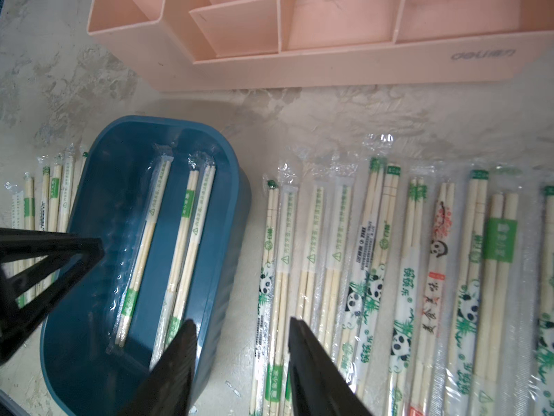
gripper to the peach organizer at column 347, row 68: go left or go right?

Right

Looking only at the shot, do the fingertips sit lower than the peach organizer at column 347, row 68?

Yes

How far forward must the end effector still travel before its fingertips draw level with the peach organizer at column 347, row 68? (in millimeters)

150 millimeters

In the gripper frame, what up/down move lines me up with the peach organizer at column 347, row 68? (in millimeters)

Up 96 millimeters

